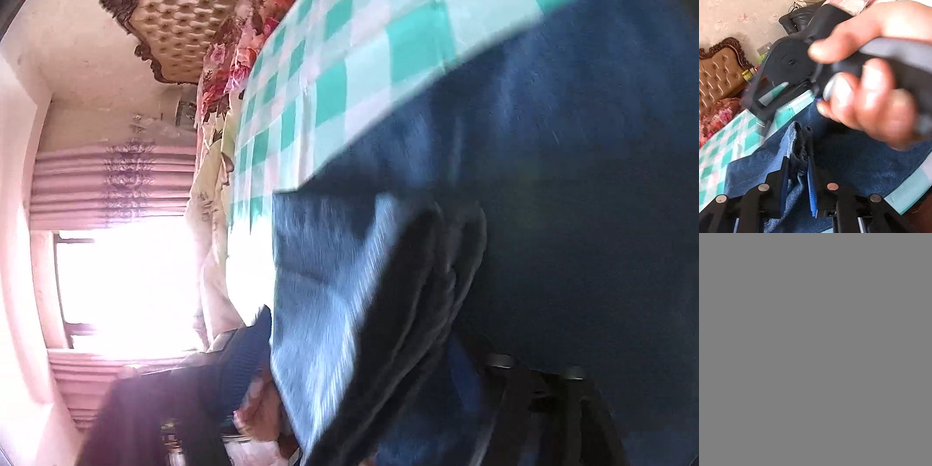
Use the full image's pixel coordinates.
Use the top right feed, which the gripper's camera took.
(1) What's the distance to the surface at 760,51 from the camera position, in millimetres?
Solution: 1349 mm
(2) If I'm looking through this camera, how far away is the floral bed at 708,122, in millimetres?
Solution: 856 mm
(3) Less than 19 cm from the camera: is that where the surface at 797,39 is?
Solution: Yes
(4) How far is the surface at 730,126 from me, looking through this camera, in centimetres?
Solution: 53.7 cm
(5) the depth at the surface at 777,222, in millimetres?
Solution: 124 mm
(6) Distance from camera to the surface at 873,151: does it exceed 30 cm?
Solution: No
